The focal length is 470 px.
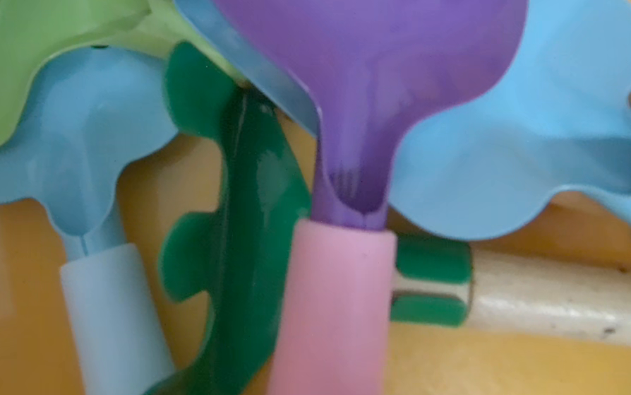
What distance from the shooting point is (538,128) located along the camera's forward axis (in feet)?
0.312

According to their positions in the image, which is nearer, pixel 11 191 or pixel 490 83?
pixel 490 83

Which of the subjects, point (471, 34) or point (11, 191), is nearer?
point (471, 34)

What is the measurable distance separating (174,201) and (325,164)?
53 millimetres

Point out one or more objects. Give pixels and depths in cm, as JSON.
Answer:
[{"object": "hand rake", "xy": [353, 6], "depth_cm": 8.1}]

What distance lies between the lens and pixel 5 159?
0.364 ft

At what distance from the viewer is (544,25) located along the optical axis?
0.314ft

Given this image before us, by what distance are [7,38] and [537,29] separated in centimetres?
11.7

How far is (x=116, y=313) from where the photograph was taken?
0.345 ft

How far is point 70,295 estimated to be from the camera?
0.346 feet

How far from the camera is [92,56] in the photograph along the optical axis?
11.2cm

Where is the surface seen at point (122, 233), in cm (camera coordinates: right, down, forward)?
(-4.6, 0.8, 11.3)

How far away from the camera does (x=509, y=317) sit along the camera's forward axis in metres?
0.105

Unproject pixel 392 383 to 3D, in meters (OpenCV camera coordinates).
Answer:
(0.019, 0.042, 0.121)

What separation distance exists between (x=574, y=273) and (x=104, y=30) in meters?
0.118

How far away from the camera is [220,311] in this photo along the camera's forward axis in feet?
0.354
